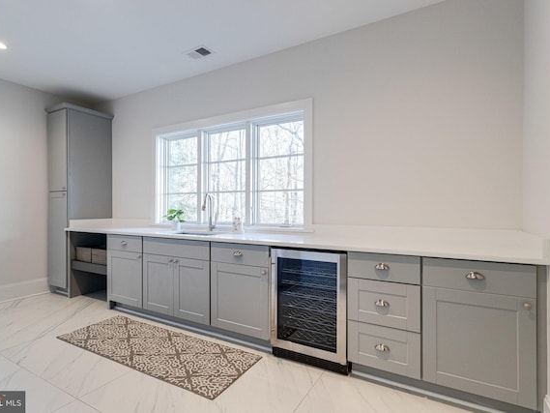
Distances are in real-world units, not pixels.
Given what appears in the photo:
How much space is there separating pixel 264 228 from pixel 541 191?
7.02 ft

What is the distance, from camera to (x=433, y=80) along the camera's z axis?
7.58ft

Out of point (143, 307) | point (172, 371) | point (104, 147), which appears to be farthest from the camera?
point (104, 147)

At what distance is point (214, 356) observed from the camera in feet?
7.36

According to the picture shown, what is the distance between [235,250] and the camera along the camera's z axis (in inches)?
96.9

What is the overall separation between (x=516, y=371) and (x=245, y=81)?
10.2ft

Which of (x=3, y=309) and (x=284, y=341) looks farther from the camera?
(x=3, y=309)

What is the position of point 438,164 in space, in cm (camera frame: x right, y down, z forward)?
(122, -31, 228)

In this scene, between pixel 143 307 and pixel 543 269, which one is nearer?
pixel 543 269

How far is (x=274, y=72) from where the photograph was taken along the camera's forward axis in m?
3.00

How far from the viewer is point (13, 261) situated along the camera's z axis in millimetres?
3589

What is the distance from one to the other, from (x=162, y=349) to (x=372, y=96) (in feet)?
8.72

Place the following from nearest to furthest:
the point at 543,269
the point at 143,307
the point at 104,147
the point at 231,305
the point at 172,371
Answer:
the point at 543,269, the point at 172,371, the point at 231,305, the point at 143,307, the point at 104,147

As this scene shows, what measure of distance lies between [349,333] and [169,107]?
324cm

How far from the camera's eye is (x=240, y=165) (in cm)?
338

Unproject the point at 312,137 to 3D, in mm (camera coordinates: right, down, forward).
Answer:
(346, -632, 2783)

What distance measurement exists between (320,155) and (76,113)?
10.6 ft

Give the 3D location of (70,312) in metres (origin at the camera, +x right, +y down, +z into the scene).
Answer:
(-2.18, 1.13, 3.15)

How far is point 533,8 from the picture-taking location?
6.11ft

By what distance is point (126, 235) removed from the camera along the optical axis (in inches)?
124

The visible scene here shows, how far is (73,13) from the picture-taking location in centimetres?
236

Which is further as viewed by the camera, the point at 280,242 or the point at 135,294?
the point at 135,294

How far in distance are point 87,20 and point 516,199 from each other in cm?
352
